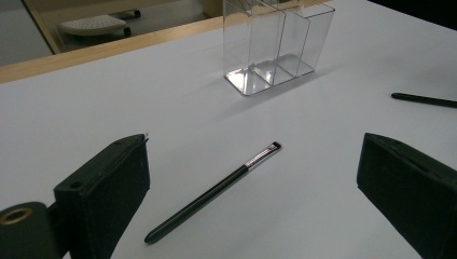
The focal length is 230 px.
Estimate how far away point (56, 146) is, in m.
0.237
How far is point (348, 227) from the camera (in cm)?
18.6
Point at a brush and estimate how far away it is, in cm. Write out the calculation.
Location: (212, 192)
Edge pixels: (145, 242), (279, 144)
Size in the image = √((279 − 145)² + (242 − 144)²) = 166 px
True size ≈ 14.9 cm
Depth = focal length × true size / size in the image = 230 × 14.9 / 166 = 20.6 cm
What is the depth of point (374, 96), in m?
0.305
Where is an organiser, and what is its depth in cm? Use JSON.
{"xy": [276, 42], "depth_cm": 26.1}
